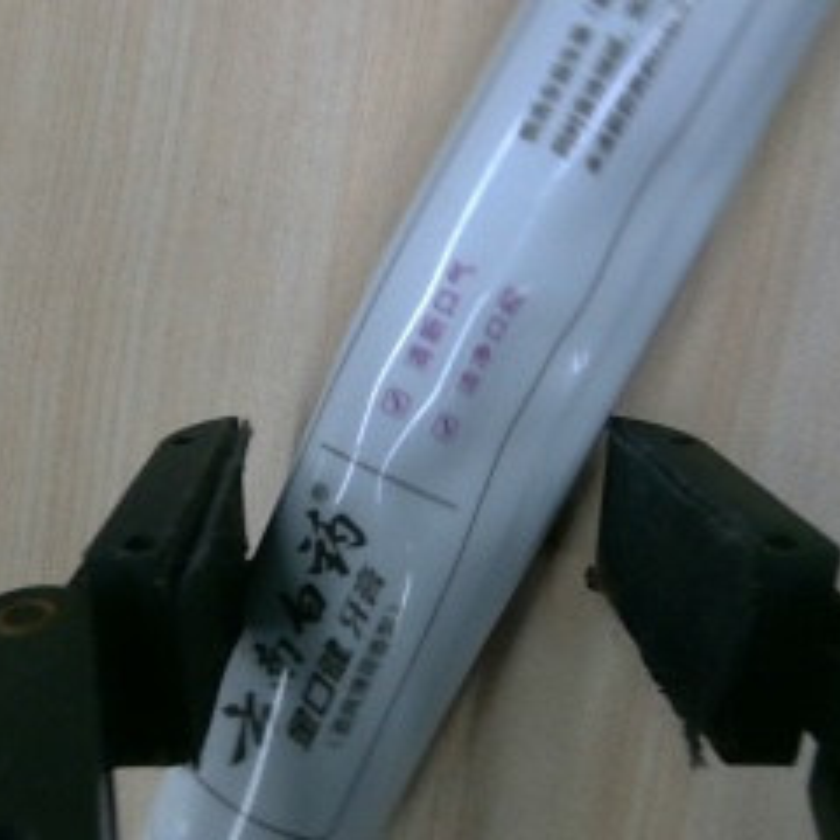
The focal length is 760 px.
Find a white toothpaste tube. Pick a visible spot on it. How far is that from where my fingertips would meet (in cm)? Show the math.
Where the fingertips would meet: pixel (429, 470), depth ≈ 11.4 cm
White toothpaste tube: pixel (582, 180), depth ≈ 8.9 cm
Forward = object depth - fingertip depth = 8.9 - 11.4 = -2.5 cm
Right of the fingertips ≈ 1.6 cm
Down from the fingertips ≈ -3.6 cm
Total distance = sqrt(forward^2 + right^2 + down^2) = sqrt((-2.5)^2 + 1.6^2 + (-3.6)^2) = 4.7 cm
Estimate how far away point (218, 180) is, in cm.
12.3
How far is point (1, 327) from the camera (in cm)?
13.0
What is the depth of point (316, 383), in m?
0.120
